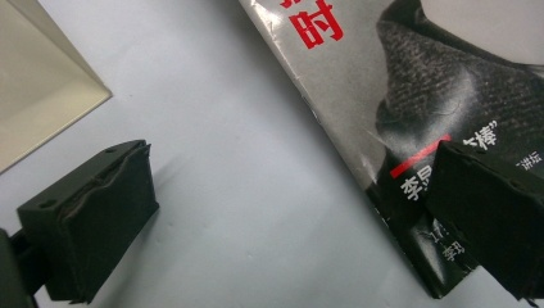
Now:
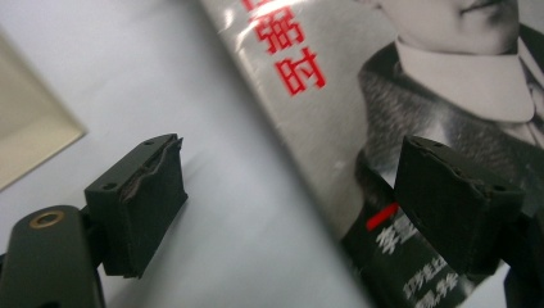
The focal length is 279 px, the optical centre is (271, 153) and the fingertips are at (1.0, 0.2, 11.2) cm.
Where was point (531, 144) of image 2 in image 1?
out of view
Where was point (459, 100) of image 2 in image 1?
[487, 45]
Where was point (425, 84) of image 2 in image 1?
[449, 29]
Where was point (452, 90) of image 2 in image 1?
[479, 34]
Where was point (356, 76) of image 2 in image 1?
[374, 27]
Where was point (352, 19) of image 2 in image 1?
out of view
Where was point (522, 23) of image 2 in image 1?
out of view
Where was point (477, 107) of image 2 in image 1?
[507, 51]
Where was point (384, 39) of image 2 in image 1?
out of view
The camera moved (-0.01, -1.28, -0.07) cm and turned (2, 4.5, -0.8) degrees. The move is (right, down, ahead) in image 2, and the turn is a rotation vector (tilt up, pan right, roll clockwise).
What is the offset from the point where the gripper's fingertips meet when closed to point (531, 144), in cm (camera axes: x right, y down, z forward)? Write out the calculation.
In image 1: out of view, so can't triangulate
Depth: about 11.2 cm
Right of the camera: about 10.6 cm
Down from the camera: about -0.4 cm
Offset = (right, down, depth) - fingertips = (10.6, -0.4, 11.2) - (1.0, 0.2, 11.2) = (9.6, -0.6, 0.0) cm
Between the fingers? no
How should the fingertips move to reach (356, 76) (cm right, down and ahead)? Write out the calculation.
In image 1: (374, 27)
Lens distortion: small
With the camera's turn undone = (374, 27) rotated by (-2, -4.5, 0.8) degrees = (350, 43)
Disparity in y = 43 - 76 = -33 px
Pixels from centre = 43 - 153 = -110 px
Depth = (focal length * move down - pixels from centre * move ahead) / disparity = (279 * (-1.28) - (-110) * (-0.07)) / (-33) = (-357.12 - 7.7) / (-33) = -364.82 / (-33) = 11.1 cm
Right of the camera = (x - centre x) * depth / focal length = (356 - 271) * 11.1 / 279 = 3.4 cm
Down from the camera = (y - centre y) * depth / focal length = (76 - 153) * 11.1 / 279 = -3.1 cm
Offset = (right, down, depth) - fingertips = (3.4, -3.1, 11.1) - (1.0, 0.2, 11.2) = (2.4, -3.3, -0.1) cm
Between the fingers? no
